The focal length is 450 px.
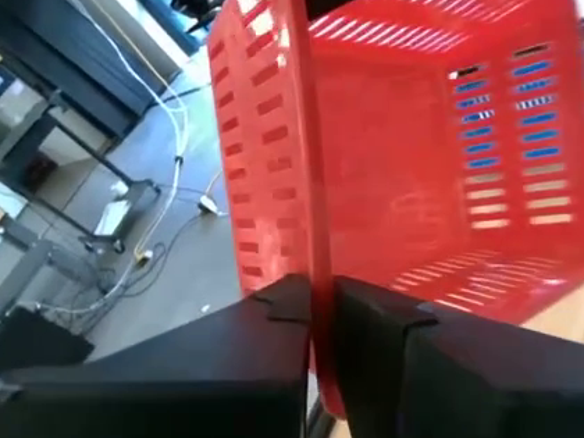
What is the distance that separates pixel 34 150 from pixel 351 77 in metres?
3.28

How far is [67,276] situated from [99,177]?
3.838 ft

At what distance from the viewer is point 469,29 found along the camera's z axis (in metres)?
0.23

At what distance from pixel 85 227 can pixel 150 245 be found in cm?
73.5

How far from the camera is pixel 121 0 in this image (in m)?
3.49

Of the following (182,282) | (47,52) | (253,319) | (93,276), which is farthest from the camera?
(47,52)

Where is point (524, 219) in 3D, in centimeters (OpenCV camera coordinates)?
(12.3, 0.0, 24.0)

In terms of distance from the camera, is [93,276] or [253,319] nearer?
[253,319]

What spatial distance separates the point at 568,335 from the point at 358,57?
0.30m

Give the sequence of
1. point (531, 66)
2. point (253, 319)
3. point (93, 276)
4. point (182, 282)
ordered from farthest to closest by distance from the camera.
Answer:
1. point (93, 276)
2. point (182, 282)
3. point (531, 66)
4. point (253, 319)

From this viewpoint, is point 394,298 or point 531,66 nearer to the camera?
point 394,298

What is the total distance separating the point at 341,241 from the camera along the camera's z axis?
207 millimetres

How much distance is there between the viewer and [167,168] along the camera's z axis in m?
3.12

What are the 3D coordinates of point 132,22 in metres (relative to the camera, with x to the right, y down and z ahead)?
(-1.294, -1.591, 3.619)

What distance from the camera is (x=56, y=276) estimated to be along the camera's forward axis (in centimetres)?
274.1

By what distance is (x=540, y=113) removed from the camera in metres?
0.23

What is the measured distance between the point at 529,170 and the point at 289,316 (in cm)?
21.2

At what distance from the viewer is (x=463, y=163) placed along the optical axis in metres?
0.24

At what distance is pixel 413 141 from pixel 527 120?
62 millimetres

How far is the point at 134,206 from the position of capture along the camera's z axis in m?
2.90

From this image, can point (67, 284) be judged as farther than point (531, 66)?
Yes

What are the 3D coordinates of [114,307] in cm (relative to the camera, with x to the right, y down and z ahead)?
(-99.2, 49.8, 248.6)

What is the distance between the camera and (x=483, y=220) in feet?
0.81
